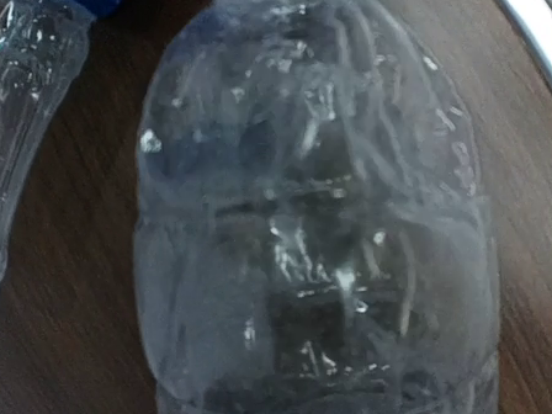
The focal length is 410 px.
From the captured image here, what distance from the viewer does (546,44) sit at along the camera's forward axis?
0.279 feet

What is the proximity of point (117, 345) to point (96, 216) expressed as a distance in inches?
1.60

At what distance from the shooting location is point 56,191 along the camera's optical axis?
0.12 meters

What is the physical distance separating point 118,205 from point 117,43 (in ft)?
0.15

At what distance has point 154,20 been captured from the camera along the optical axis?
0.349 ft

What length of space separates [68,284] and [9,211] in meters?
0.04

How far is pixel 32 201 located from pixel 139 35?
0.06m

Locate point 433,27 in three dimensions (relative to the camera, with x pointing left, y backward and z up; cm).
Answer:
(-3.8, -9.2, 4.5)

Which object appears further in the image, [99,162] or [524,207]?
[99,162]

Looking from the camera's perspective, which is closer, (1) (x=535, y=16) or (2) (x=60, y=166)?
(1) (x=535, y=16)

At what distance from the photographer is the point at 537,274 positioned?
0.09 metres

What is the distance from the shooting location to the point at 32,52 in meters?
0.11

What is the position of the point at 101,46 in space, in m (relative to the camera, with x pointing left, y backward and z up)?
(0.052, -0.111, 0.048)

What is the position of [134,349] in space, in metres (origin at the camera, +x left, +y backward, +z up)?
(0.044, -0.118, -0.043)

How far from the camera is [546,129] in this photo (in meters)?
0.09

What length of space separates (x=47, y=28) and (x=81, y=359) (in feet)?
0.35

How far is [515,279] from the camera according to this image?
3.66 inches

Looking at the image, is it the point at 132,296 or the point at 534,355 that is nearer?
the point at 534,355

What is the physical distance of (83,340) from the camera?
0.403ft

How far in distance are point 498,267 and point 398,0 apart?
7.3 centimetres

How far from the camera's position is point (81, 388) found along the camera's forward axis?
126 millimetres
